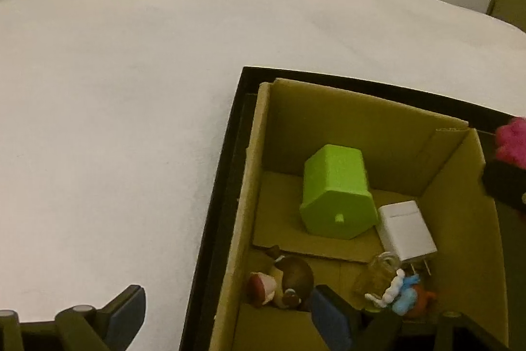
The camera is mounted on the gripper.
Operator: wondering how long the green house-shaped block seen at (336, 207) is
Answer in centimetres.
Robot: 6.3 cm
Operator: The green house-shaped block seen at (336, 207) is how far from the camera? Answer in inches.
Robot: 8.7 in
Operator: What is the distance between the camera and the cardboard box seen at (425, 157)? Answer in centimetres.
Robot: 22.9 cm
